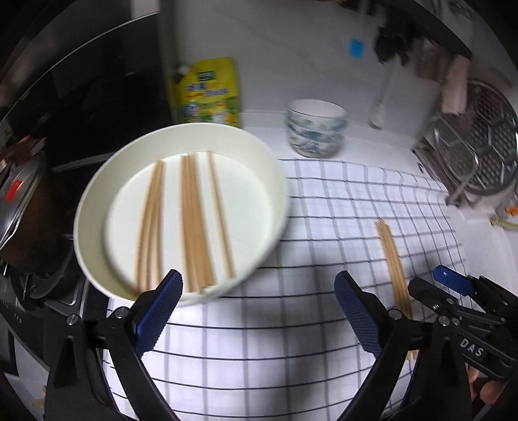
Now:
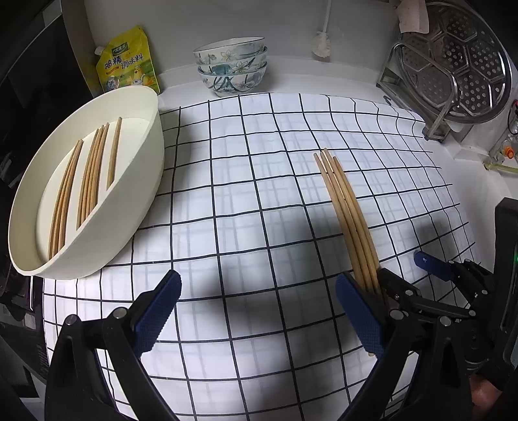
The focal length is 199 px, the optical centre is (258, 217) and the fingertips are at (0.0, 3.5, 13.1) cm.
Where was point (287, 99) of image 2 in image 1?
[355, 169]
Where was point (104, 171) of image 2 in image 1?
[208, 206]
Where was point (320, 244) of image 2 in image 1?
[379, 289]
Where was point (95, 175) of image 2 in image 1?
[195, 206]
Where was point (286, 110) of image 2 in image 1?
[354, 180]
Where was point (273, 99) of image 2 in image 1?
[345, 168]
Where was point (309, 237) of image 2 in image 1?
[371, 283]
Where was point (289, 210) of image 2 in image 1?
[360, 264]
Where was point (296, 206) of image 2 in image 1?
[364, 262]
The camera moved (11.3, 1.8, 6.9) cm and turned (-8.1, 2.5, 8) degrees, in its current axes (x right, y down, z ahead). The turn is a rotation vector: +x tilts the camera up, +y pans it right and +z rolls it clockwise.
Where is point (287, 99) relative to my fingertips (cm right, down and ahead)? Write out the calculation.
In image 1: (355, 169)
Lens distortion: too large to triangulate
Depth ≈ 26.4 cm
Right of the camera ≈ 4.4 cm
Down from the camera ≈ -18.0 cm
Offset = (right, down, depth) − fingertips = (4.4, -18.0, 26.4) − (0.0, 3.5, 13.1) = (4.4, -21.5, 13.3) cm
Is that point where the fingertips would close? no
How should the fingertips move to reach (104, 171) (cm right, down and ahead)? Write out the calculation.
In image 1: (208, 206)
Lens distortion: too large to triangulate
Depth ≈ 19.5 cm
Right of the camera ≈ -20.1 cm
Down from the camera ≈ -5.9 cm
Offset = (right, down, depth) − fingertips = (-20.1, -5.9, 19.5) − (0.0, 3.5, 13.1) = (-20.1, -9.4, 6.4) cm
Is that point where the fingertips would close? no
